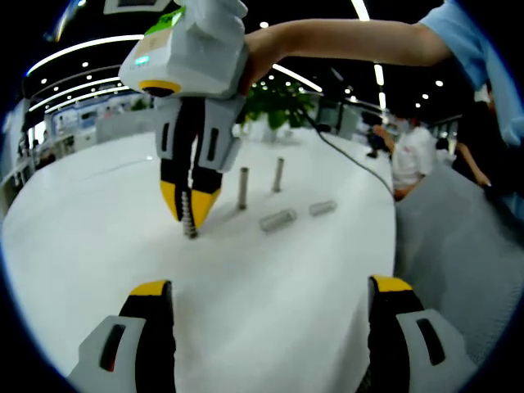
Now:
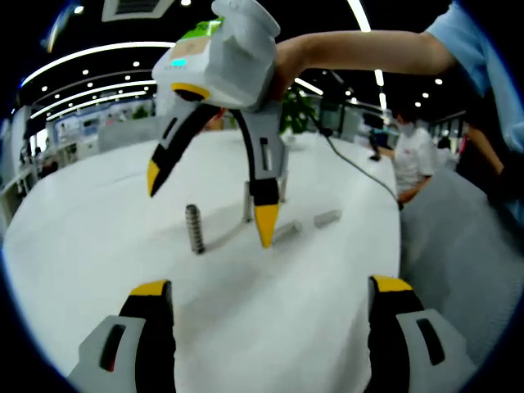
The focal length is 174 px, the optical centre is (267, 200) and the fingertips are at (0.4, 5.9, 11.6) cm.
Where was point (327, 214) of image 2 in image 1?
[322, 204]
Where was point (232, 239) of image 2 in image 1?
[226, 226]
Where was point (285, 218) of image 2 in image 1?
[279, 206]
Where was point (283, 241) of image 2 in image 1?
[278, 229]
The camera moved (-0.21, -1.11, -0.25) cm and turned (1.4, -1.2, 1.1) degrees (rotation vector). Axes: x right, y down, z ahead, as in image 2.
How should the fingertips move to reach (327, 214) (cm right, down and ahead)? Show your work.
Same point in image 1: (322, 204)
Lens distortion: small
With the camera's turn undone = (322, 204) rotated by (-1.4, 1.2, -1.1) degrees = (326, 207)
Parallax in y = 207 - 214 = -7 px, too small to triangulate
Depth: about 25.9 cm
Right of the camera: about 9.3 cm
Down from the camera: about 2.1 cm
Offset = (right, down, depth) - fingertips = (9.3, 2.1, 25.9) - (0.4, 5.9, 11.6) = (8.9, -3.8, 14.3) cm
Is that point where the fingertips would close? no
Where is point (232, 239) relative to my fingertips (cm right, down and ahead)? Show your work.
Same point in image 1: (226, 226)
Lens distortion: small
With the camera's turn undone = (226, 226) rotated by (-1.4, 1.2, -1.1) degrees = (230, 231)
Parallax in y = 231 - 239 = -8 px, too small to triangulate
Depth: about 20.8 cm
Right of the camera = (x - centre x) * depth / focal length = (232 - 267) * 20.8 / 174 = -4.2 cm
Down from the camera = (y - centre y) * depth / focal length = (239 - 200) * 20.8 / 174 = 4.7 cm
Offset = (right, down, depth) - fingertips = (-4.2, 4.7, 20.8) - (0.4, 5.9, 11.6) = (-4.6, -1.2, 9.2) cm
Is that point where the fingertips would close? no
